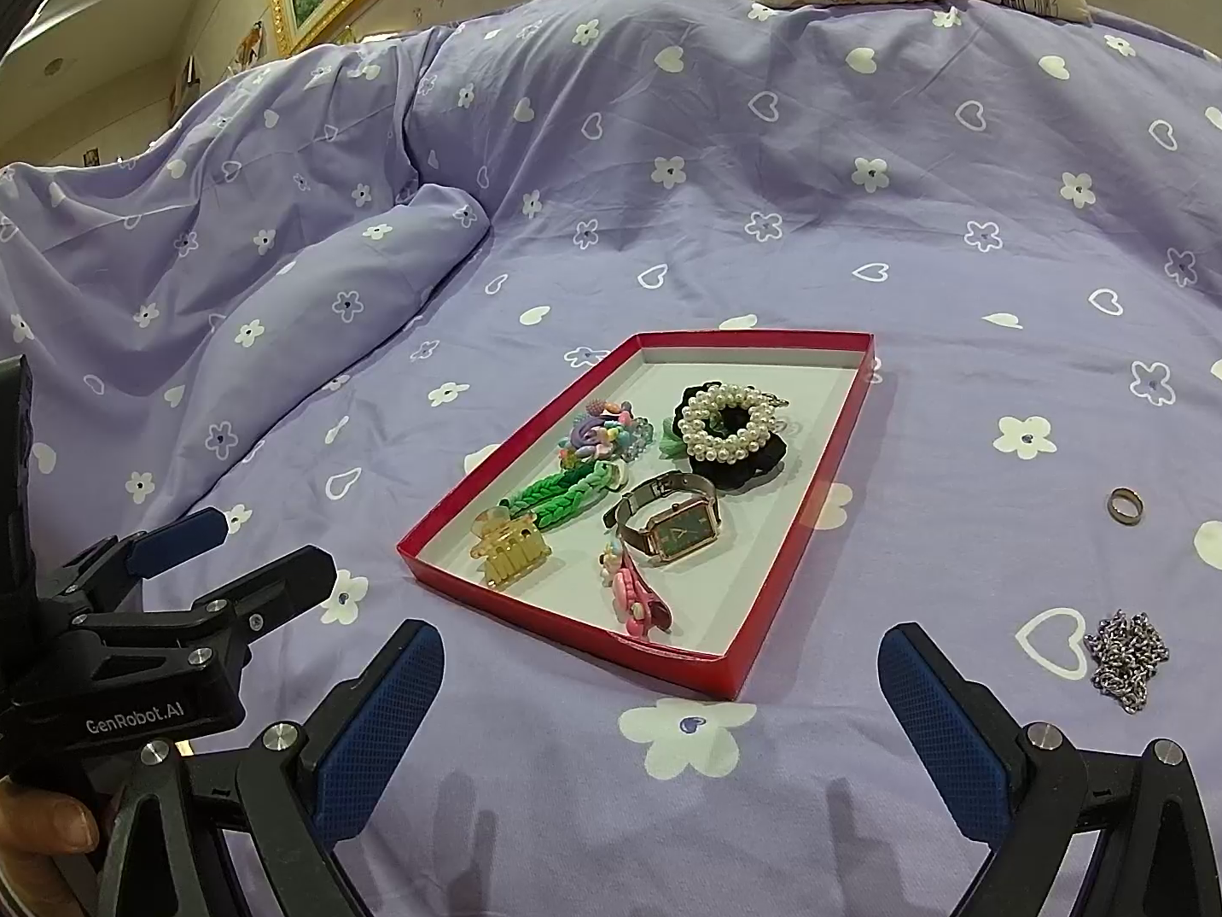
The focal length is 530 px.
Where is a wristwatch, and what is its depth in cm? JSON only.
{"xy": [690, 524], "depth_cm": 25.5}
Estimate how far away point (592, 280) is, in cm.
59.7
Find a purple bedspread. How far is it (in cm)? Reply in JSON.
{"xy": [1070, 227], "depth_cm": 38.0}
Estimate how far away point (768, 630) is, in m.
0.209
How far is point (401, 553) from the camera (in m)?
0.277
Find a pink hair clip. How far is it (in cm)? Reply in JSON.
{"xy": [638, 604], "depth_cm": 21.8}
